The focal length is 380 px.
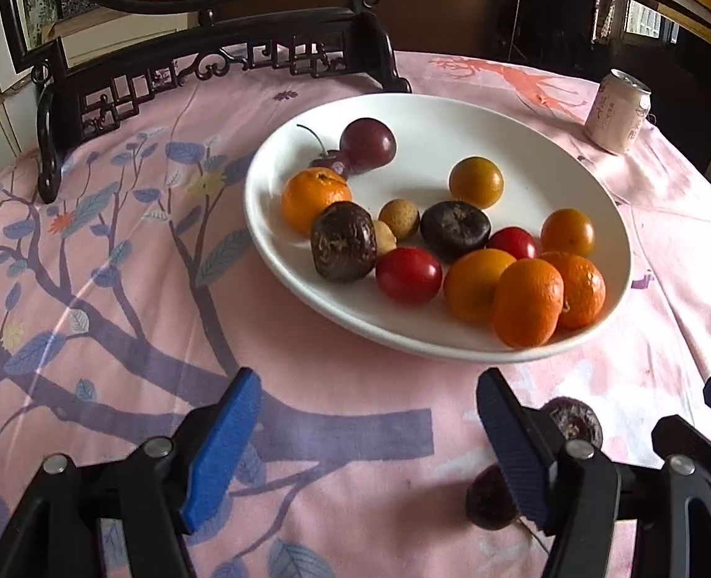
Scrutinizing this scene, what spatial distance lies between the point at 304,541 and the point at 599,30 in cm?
282.1

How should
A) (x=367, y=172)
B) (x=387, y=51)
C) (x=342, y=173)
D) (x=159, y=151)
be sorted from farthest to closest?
(x=387, y=51) → (x=159, y=151) → (x=367, y=172) → (x=342, y=173)

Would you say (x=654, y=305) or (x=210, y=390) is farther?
(x=654, y=305)

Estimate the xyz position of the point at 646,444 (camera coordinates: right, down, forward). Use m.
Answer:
(0.160, 0.089, 0.153)

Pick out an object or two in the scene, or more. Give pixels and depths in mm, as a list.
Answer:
- smaller dark plum (487, 503): 127 mm
- white plate (522, 128): 286 mm
- drink can (618, 112): 306 mm
- wrinkled passion fruit (575, 422): 148 mm

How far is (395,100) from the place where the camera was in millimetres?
296

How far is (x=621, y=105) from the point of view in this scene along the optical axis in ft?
0.98

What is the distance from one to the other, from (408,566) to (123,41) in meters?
1.29

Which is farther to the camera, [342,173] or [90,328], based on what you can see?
[342,173]

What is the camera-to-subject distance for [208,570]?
4.68 inches

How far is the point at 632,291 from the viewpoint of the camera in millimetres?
219

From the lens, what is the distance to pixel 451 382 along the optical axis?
0.18 metres

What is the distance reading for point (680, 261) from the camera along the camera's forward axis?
0.24 metres

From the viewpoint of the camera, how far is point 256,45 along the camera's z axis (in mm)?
324

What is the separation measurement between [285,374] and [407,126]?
0.23 meters

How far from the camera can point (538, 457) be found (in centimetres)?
7.2

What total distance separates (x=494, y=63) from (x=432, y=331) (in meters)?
0.50

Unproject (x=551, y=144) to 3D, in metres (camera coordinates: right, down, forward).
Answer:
(0.164, -0.120, 0.273)
